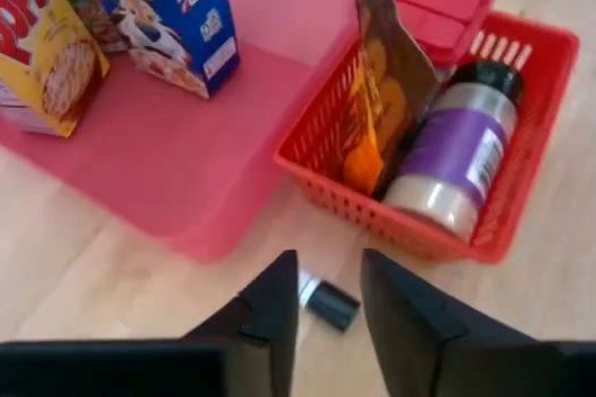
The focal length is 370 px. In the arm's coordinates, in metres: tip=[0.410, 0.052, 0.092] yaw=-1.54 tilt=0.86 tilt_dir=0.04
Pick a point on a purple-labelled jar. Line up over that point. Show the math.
Purple-labelled jar: at (455, 161)
Spot straight below the gripper: (315, 324)
Gap right in the picture ~ 0.069 m
Gap up in the picture ~ 0.066 m
Picture right, in the arm's axes = (cos(yaw), sin(yaw)) = (cos(-1.54), sin(-1.54)) = (0.031, -1.000)
Picture up, in the arm's axes = (-sin(yaw), cos(yaw)) = (1.000, 0.031)
Move = gap right * picture right + gap up * picture up = 0.069 * (0.031, -1.000) + 0.066 * (1.000, 0.031) = (0.068, -0.067) m
Target = tip + move = (0.410, 0.052) + (0.068, -0.067) = (0.478, -0.015) m
Distance to move = sqrt(0.068**2 + (-0.067)**2) = 0.095 m
Already lined up (within 0.02 m)? 0.095 >= 0.02, so no
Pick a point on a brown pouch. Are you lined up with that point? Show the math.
Brown pouch: at (382, 99)
Spot straight below the gripper: (315, 324)
Gap right in the picture ~ 0.028 m
Gap up in the picture ~ 0.076 m
Picture right, in the arm's axes = (cos(yaw), sin(yaw)) = (cos(-1.54), sin(-1.54)) = (0.031, -1.000)
Picture up, in the arm's axes = (-sin(yaw), cos(yaw)) = (1.000, 0.031)
Move = gap right * picture right + gap up * picture up = 0.028 * (0.031, -1.000) + 0.076 * (1.000, 0.031) = (0.077, -0.026) m
Target = tip + move = (0.410, 0.052) + (0.077, -0.026) = (0.487, 0.026) m
Distance to move = sqrt(0.077**2 + (-0.026)**2) = 0.081 m
Lined up (within 0.02 m)? 0.081 >= 0.02, so no
